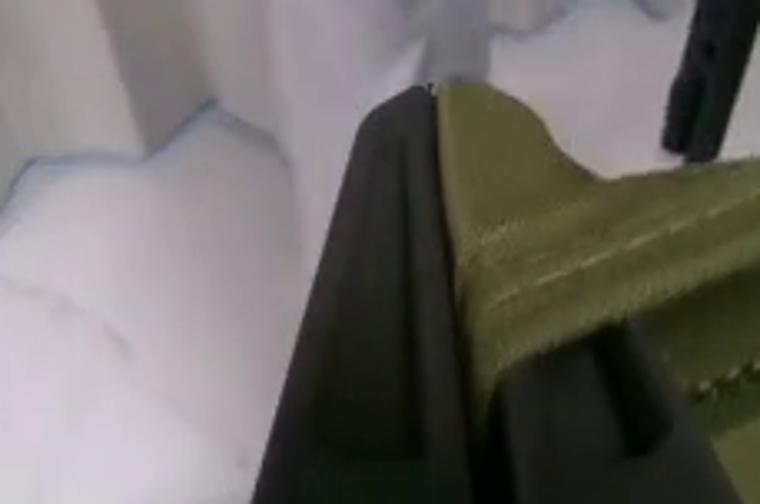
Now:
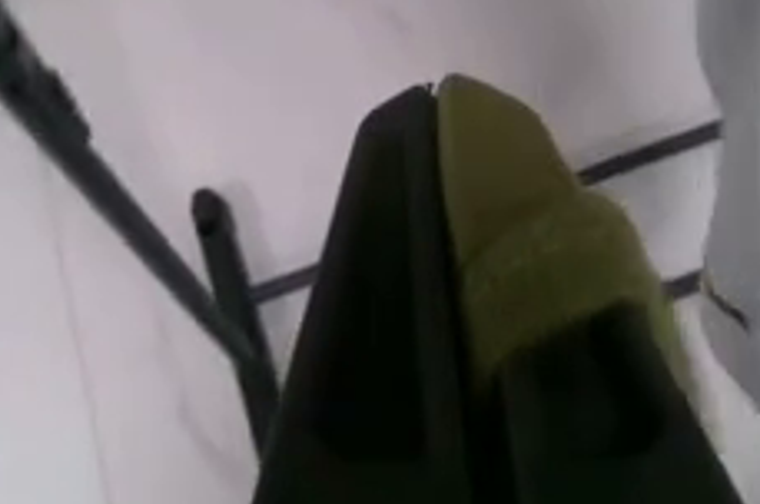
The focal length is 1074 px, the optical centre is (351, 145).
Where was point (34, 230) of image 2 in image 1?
out of view
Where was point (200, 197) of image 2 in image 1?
out of view
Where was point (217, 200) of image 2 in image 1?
out of view
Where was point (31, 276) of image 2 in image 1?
out of view
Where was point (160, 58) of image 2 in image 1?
out of view
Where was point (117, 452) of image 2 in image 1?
out of view
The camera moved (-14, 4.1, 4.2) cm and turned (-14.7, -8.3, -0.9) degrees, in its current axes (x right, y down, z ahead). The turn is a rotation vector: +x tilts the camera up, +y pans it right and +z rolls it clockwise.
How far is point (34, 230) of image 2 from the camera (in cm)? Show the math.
In image 1: out of view, so can't triangulate
Depth ≈ 116.6 cm
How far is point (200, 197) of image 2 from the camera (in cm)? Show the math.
In image 1: out of view, so can't triangulate
Depth ≈ 111.8 cm
